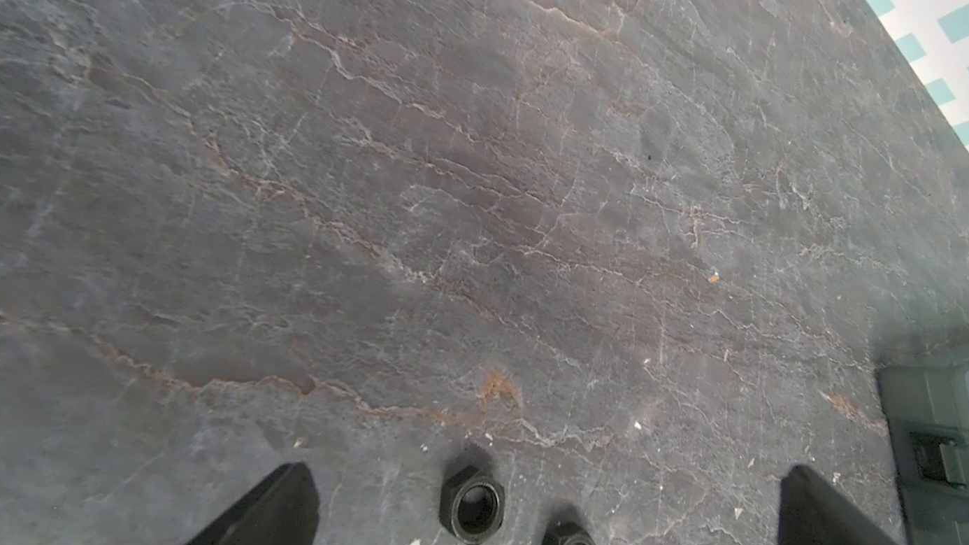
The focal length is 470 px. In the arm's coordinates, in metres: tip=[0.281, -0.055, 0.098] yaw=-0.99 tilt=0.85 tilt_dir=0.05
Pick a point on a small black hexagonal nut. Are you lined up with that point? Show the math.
Small black hexagonal nut: pixel (473, 492)
Spot straight below the gripper: (411, 431)
Error right in the image ~ 0.024 m
Error up in the image ~ -0.022 m
Image right, in the arm's axes = (cos(yaw), sin(yaw)) = (cos(-0.99), sin(-0.99)) = (0.549, -0.836)
Image up, in the arm's axes = (-sin(yaw), cos(yaw)) = (0.836, 0.549)
Move = error right * image right + error up * image up = 0.024 * (0.549, -0.836) + (-0.022) * (0.836, 0.549) = (-0.005, -0.032) m
New position = tip + move = (0.281, -0.055) + (-0.005, -0.032) = (0.276, -0.087) m
Distance to move = sqrt((-0.005)**2 + (-0.032)**2) = 0.032 m
Lined up (within 0.02 m)? 0.032 >= 0.02, so no
